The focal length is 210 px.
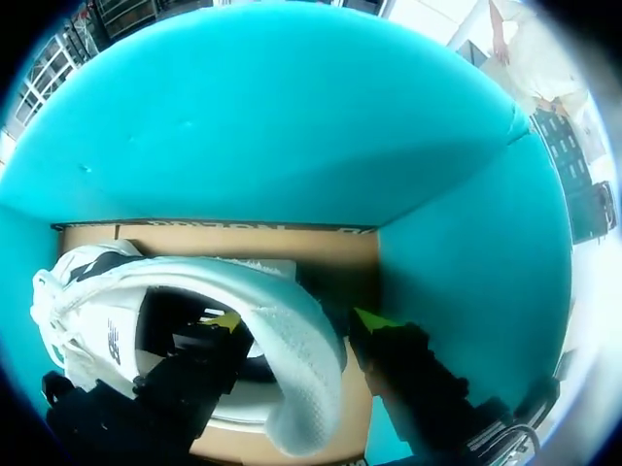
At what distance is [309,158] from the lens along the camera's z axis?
0.07 meters

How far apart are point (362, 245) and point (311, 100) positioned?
13.9 cm

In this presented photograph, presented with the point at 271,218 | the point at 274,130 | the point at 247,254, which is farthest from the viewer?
the point at 247,254

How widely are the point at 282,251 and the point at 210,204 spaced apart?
0.07 meters

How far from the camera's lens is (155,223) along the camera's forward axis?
0.467 ft

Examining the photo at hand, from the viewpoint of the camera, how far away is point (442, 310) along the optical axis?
0.09 meters

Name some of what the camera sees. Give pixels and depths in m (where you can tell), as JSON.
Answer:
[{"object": "white shoe", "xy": [283, 302]}, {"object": "teal wall", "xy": [293, 127], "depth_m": 0.050}]

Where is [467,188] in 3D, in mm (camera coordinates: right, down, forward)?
(74, -21, 69)

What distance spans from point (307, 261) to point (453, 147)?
0.419 ft

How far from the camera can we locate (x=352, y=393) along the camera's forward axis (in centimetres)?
14.1

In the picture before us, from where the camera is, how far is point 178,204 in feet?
0.34

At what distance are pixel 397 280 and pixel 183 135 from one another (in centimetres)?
14.8

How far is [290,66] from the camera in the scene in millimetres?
30

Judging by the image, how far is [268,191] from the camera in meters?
0.09

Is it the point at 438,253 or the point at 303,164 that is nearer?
the point at 303,164

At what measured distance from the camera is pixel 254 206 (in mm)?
110

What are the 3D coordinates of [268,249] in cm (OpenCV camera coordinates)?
(-2.8, 1.2, 15.6)

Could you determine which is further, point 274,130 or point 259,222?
point 259,222
